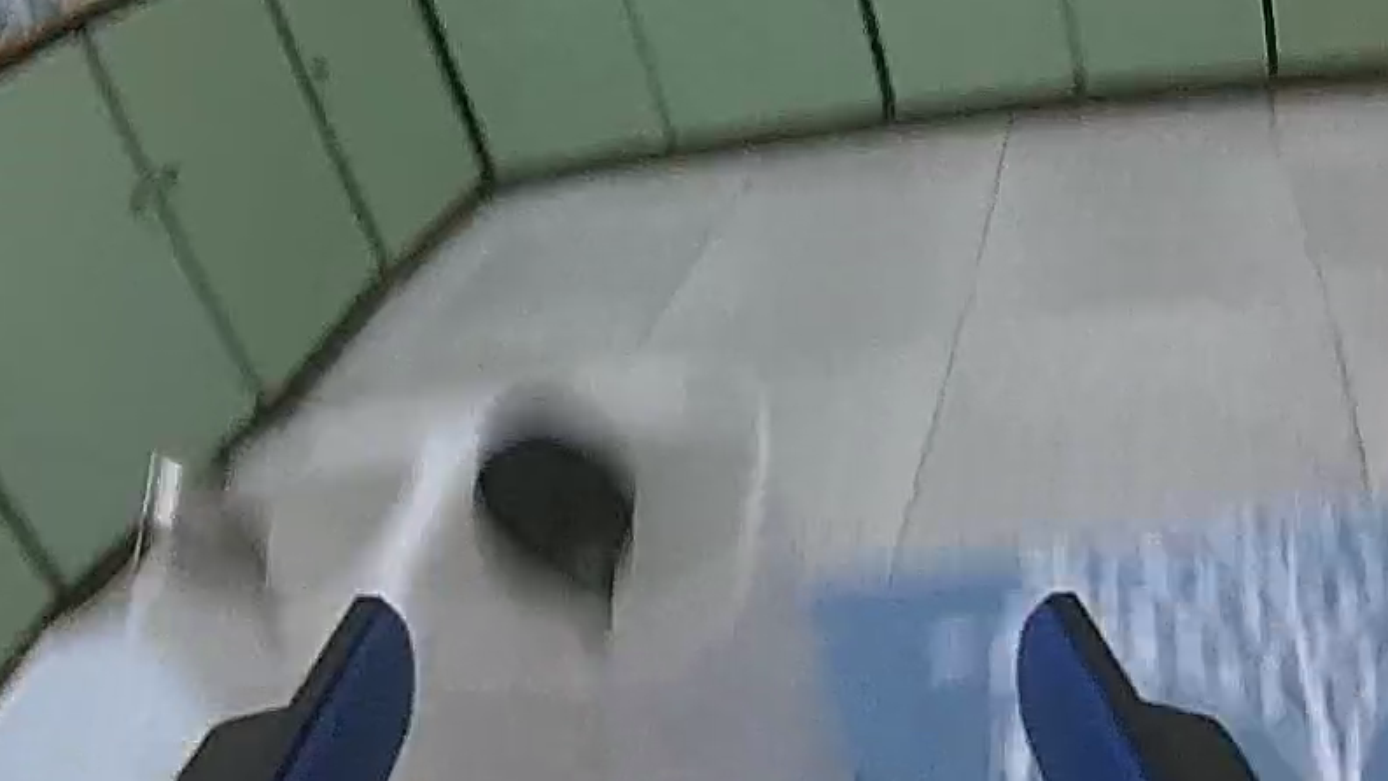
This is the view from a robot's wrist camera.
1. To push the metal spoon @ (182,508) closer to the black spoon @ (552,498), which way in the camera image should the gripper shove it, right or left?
right
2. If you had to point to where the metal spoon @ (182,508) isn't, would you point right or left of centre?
right
